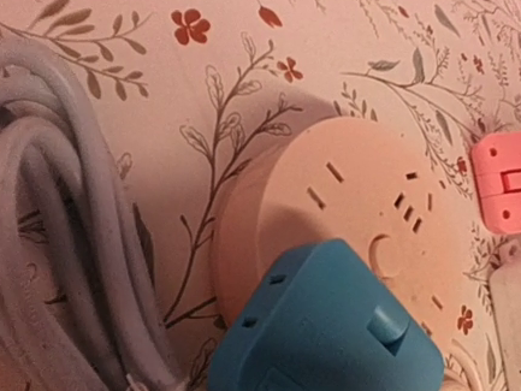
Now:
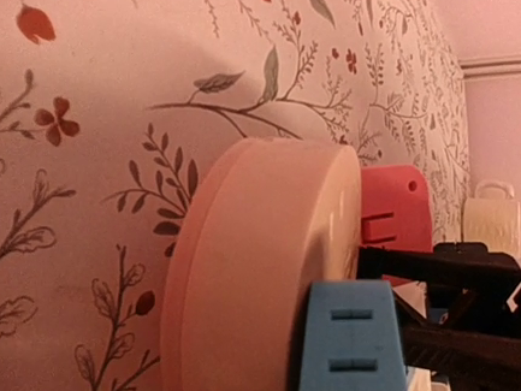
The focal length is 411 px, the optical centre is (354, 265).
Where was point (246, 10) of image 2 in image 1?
[393, 21]
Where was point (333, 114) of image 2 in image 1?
[470, 101]
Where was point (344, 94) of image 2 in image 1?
[476, 88]
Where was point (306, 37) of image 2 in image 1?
[439, 43]
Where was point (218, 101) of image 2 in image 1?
[385, 77]
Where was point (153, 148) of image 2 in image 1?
[347, 96]
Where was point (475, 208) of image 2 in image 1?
out of view
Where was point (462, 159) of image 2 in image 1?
out of view
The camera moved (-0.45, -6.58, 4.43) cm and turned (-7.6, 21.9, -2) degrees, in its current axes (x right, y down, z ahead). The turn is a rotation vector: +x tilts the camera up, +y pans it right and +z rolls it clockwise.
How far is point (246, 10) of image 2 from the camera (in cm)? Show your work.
Match in image 1: (393, 21)
Lens distortion: too large to triangulate
Depth by eye ≈ 14.1 cm
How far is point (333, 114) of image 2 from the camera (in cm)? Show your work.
Match in image 1: (470, 101)
Lens distortion: too large to triangulate
Depth by eye ≈ 21.4 cm
